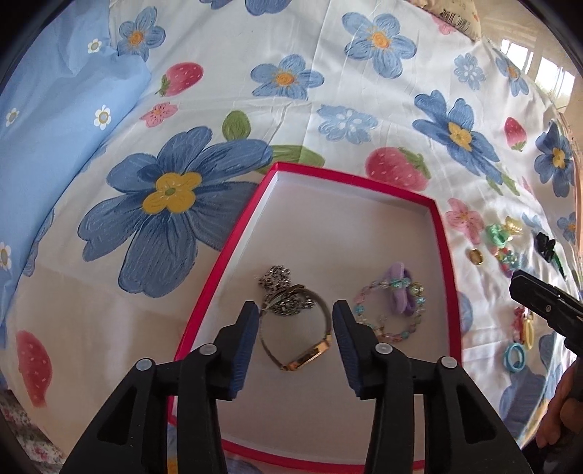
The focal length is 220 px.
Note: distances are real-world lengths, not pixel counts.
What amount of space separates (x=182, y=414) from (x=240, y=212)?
0.702ft

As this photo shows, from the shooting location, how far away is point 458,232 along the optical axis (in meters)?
0.249

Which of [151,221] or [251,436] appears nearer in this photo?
[251,436]

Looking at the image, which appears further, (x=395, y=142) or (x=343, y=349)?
(x=395, y=142)

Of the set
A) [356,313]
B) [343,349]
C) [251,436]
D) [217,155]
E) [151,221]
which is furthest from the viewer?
[217,155]

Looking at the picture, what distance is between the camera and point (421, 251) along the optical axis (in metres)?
0.227

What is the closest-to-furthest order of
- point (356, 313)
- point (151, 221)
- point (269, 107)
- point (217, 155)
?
point (356, 313)
point (151, 221)
point (217, 155)
point (269, 107)

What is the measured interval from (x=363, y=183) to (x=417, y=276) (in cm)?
12.9

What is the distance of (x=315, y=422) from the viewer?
129mm

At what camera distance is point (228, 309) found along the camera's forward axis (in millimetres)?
178

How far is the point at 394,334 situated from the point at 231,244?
0.163 m

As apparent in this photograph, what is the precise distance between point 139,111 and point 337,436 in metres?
0.606

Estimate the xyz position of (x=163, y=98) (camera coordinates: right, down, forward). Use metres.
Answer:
(-0.288, -0.329, 0.343)

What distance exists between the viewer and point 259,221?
23.7cm

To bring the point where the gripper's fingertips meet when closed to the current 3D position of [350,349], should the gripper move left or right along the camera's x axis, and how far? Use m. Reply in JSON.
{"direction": "right", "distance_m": 0.022}

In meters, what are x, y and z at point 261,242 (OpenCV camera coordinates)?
(-0.034, -0.007, 0.222)

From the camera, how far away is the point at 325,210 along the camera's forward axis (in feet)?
0.831

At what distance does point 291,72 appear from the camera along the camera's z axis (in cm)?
35.2

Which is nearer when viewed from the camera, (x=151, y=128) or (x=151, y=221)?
(x=151, y=221)

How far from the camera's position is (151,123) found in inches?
12.33

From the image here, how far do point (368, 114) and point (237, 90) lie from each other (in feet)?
0.857

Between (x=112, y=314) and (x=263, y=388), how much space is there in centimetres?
15.2

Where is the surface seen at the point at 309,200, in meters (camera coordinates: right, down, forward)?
(0.017, -0.058, 0.261)

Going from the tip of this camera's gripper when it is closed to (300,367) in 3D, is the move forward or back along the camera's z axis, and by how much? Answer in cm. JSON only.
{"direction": "forward", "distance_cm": 2.5}

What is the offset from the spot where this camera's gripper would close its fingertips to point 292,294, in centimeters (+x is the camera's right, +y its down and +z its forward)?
(-0.2, 0.2, 5.2)

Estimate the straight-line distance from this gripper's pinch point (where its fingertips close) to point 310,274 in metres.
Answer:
0.078

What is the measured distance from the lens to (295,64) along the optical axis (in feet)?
1.139
